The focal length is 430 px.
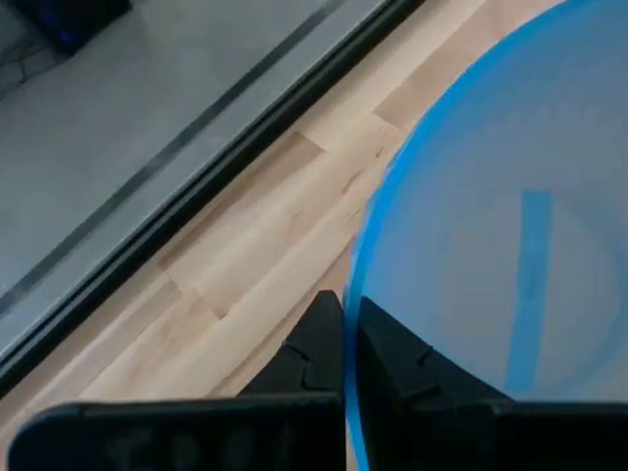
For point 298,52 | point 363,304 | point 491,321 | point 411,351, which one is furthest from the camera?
point 298,52

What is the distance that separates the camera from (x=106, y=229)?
1.61 m

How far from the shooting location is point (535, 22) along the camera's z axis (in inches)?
3.89

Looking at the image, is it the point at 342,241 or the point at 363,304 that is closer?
the point at 363,304

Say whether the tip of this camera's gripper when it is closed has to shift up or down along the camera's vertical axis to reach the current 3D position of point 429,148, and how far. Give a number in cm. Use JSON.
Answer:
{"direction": "up", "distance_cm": 4.3}

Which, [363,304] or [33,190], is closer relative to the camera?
[363,304]

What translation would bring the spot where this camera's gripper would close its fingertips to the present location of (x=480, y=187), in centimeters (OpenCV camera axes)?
(4.2, -3.5, 2.3)

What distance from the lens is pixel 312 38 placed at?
5.882 ft

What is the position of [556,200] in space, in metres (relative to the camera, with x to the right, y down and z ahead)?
(0.083, -0.012, 0.145)

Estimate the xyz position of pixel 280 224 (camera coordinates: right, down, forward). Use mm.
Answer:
(-28, -9, 350)

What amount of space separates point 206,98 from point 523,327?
1831 mm

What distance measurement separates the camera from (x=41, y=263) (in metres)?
1.60

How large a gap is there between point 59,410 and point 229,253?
0.32 m

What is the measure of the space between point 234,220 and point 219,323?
91mm

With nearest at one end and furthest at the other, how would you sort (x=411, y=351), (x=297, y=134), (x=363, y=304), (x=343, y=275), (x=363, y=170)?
(x=411, y=351) < (x=363, y=304) < (x=343, y=275) < (x=363, y=170) < (x=297, y=134)

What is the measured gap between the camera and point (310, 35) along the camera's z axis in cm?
180.4

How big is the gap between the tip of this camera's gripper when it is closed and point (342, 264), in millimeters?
210

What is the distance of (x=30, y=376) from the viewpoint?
13.78 inches

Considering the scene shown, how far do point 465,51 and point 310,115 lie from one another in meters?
0.15

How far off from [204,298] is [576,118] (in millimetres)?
282

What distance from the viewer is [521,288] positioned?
157 millimetres

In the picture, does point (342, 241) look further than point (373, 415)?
Yes

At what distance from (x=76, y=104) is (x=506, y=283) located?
7.570ft

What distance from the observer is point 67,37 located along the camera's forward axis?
212.4 cm

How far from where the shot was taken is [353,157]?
0.36 m

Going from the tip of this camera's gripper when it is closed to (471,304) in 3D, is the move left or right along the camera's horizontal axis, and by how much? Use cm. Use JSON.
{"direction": "right", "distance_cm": 4.6}

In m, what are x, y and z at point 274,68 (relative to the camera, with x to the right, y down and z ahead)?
(-0.167, -0.697, 1.773)
